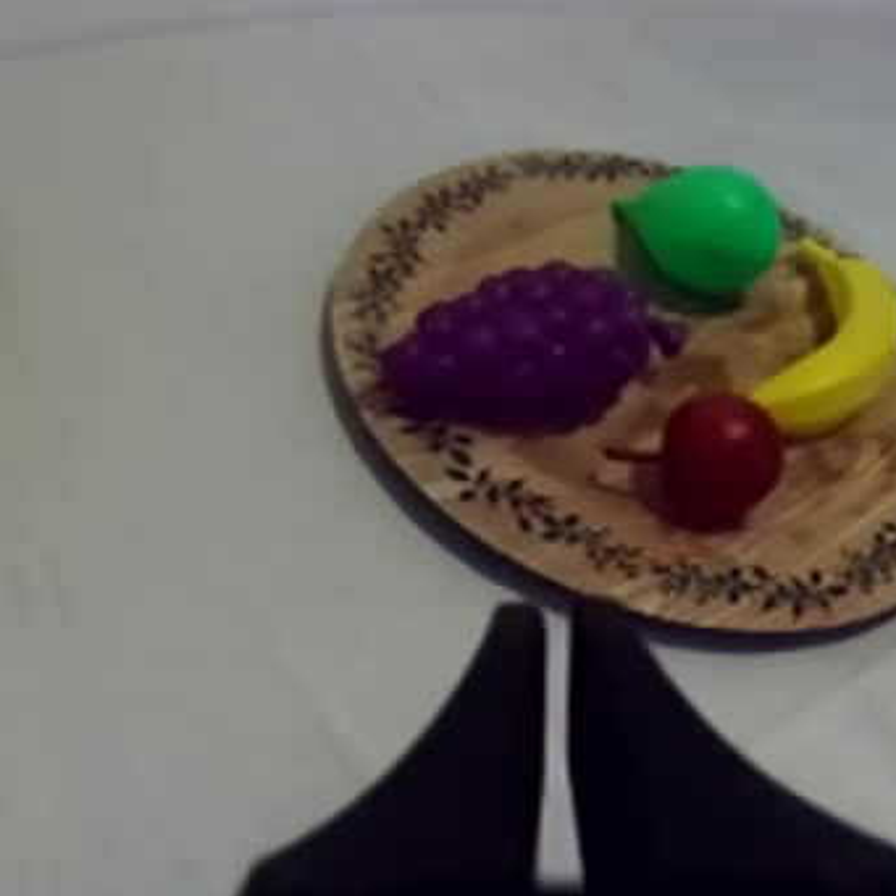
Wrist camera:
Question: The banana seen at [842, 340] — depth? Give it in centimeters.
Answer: Around 46.9 centimeters.

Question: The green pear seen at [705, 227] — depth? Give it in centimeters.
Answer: Around 49.4 centimeters.

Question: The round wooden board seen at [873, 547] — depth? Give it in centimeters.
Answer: Around 41.8 centimeters.

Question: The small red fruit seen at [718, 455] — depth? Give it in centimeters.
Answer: Around 39.4 centimeters.

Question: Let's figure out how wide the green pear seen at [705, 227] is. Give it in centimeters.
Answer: 7.3 centimeters wide.

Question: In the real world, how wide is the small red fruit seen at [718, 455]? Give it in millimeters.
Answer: Just about 49 millimeters.

